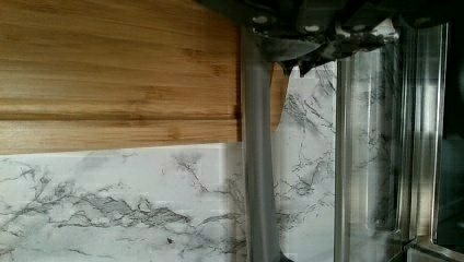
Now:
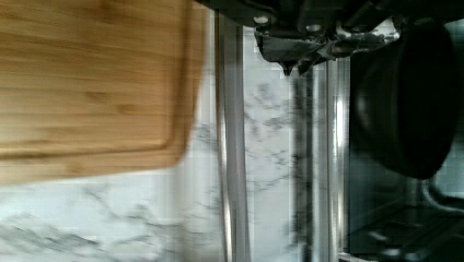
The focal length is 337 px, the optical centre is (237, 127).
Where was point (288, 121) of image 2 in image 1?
[378, 96]
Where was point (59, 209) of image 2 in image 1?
[150, 178]
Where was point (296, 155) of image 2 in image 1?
[383, 135]
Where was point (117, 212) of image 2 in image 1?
[207, 185]
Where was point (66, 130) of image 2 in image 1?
[162, 90]
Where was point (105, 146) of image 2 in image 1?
[200, 111]
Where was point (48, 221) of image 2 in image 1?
[139, 191]
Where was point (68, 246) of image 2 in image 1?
[160, 220]
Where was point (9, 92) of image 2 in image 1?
[107, 43]
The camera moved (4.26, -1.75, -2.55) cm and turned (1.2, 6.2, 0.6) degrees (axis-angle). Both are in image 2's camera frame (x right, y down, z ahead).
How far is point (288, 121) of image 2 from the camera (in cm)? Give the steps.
Match in image 1: (378, 96)
Lens distortion: small
Without the rotation = (378, 96) rotated by (-1.2, -6.2, -0.6) degrees = (336, 103)
Parallax in x = 336 - 288 = 48 px
Pixels from centre = 336 - 237 = 99 px
Depth = (focal length * move right - pixels from centre * move ahead) / parallax = (337 * 4.26 - 99 * (-2.55)) / 48 = (1435.62 - (-252.45)) / 48 = 1688.07 / 48 = 35.2 cm
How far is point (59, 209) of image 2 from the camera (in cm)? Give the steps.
Match in image 1: (150, 178)
Lens distortion: small
Without the rotation = (150, 178) rotated by (-1.2, -6.2, -0.6) degrees = (110, 188)
Parallax in x = 110 - 59 = 51 px
Pixels from centre = 110 - 237 = -127 px
Depth = (focal length * move right - pixels from centre * move ahead) / parallax = (337 * 4.26 - (-127) * (-2.55)) / 51 = (1435.62 - 323.85) / 51 = 1111.77 / 51 = 21.8 cm
